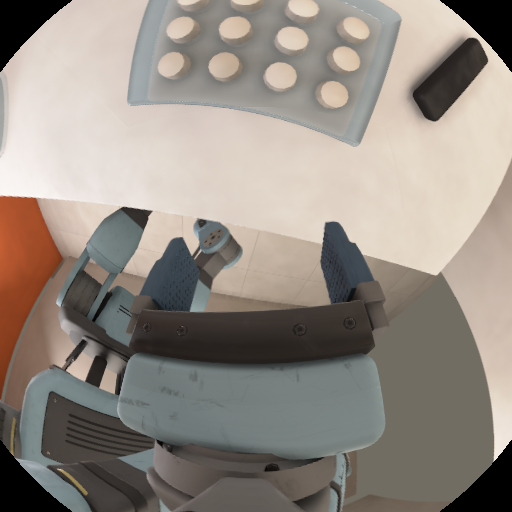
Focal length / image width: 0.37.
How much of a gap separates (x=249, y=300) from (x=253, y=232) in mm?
827

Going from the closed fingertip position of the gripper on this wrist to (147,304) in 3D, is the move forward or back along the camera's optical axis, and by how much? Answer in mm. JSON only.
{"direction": "back", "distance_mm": 48}

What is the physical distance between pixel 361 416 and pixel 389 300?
8.490ft

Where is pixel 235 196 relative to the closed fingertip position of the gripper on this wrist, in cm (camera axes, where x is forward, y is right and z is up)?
(12.3, -2.8, 7.9)

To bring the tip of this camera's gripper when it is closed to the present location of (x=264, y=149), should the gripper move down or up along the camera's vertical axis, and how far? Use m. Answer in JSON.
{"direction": "up", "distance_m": 0.126}

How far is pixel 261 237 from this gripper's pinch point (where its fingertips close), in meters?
1.22

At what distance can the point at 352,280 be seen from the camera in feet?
0.26

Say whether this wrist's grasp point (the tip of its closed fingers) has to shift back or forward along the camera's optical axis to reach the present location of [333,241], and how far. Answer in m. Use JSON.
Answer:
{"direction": "back", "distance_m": 0.032}

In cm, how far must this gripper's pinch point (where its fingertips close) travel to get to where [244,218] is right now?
15.8

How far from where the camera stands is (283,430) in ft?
0.12

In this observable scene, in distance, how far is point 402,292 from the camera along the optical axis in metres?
1.84

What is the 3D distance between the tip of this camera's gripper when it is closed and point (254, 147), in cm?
14.9

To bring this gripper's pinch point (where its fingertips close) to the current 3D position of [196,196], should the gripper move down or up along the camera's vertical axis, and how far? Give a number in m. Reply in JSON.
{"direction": "up", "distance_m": 0.081}

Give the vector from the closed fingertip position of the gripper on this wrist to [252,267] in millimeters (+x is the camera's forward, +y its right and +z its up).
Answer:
(1437, -28, -99)

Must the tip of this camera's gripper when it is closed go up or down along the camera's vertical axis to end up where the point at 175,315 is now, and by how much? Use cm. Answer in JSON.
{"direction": "down", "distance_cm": 2.8}

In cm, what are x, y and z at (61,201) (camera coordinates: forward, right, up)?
(105.8, -183.7, 51.5)

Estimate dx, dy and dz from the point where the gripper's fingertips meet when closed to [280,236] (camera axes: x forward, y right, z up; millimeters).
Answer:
(1205, 175, 134)

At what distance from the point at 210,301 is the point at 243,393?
181.1 cm

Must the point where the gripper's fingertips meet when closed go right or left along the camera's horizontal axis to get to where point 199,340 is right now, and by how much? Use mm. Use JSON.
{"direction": "left", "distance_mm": 19}

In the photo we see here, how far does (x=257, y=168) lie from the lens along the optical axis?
225mm
